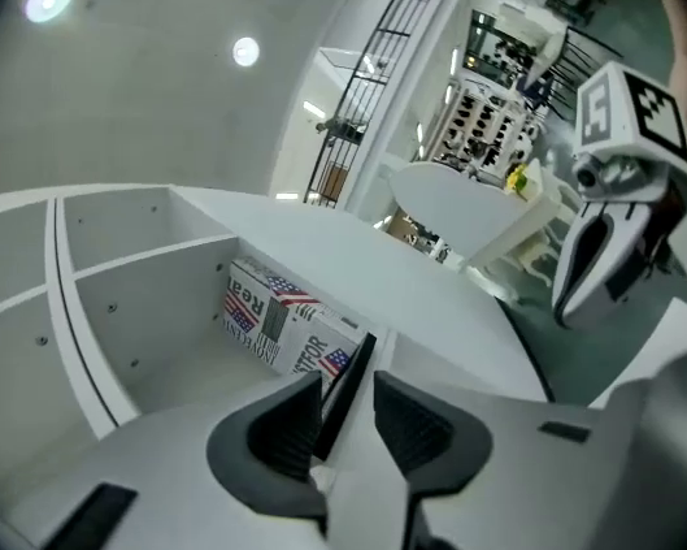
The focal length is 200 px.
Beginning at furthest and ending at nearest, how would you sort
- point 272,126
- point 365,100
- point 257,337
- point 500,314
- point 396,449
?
1. point 272,126
2. point 365,100
3. point 500,314
4. point 257,337
5. point 396,449

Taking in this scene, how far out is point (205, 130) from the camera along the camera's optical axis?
2800 mm

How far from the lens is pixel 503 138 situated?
9.286 ft

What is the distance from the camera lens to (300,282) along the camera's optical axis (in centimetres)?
30.8

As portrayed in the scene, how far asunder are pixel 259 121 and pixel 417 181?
4.244 meters

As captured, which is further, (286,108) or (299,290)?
(286,108)

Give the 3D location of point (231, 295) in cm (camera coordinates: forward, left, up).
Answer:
(32.5, 20.0, -3.7)

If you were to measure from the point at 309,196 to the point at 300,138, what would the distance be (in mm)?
1582

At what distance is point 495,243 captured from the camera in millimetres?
1284

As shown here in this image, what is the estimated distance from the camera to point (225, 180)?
3.829 metres

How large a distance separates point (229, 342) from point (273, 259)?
22.4 centimetres

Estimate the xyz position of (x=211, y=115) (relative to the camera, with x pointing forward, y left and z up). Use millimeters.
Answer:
(2680, 2520, 3017)

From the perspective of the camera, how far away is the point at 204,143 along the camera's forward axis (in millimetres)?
2947

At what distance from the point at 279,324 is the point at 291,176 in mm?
5298

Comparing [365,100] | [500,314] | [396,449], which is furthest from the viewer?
[365,100]

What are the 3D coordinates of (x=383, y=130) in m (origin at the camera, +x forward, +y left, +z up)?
(3.253, -0.766, 2.802)

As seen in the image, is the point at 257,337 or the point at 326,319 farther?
the point at 257,337

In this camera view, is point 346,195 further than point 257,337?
Yes

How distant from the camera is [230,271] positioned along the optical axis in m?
0.304

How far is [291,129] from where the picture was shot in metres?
3.966

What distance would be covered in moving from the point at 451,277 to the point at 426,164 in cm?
104.9

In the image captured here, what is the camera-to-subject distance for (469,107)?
293.6 cm

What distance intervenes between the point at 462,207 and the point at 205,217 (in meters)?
1.427
